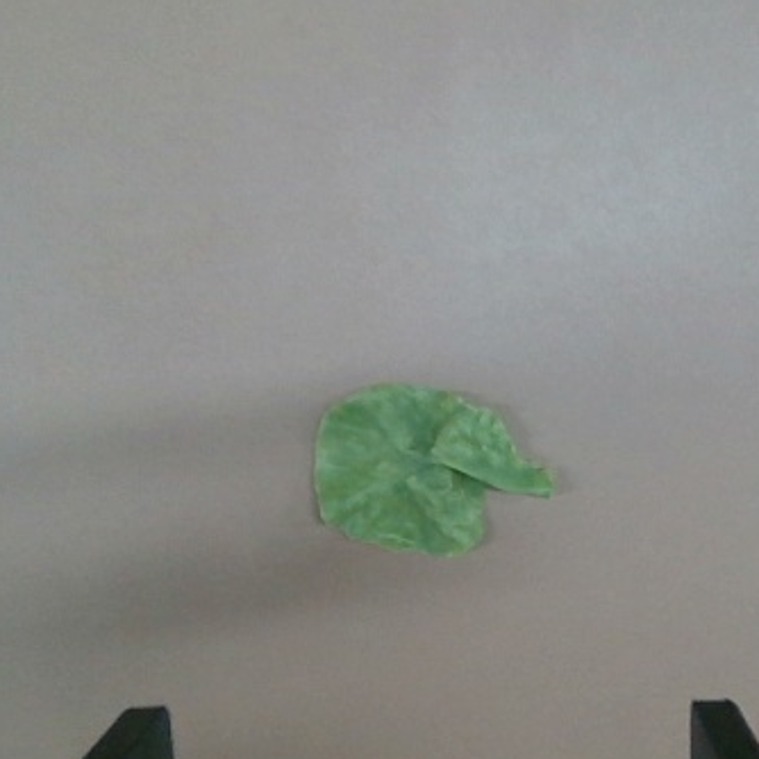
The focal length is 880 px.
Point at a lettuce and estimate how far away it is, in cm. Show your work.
Pixel: (414, 471)
Endpoints: (315, 452), (553, 491)
Apparent span = √((553 − 315)² + (491 − 452)²) = 241 px
Actual span ≈ 14.5 cm
Depth = focal length × actual span / apparent span = 880 × 14.5 / 241 = 52.9 cm
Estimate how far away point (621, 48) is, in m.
0.51
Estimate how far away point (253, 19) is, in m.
0.50
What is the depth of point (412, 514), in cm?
53.4
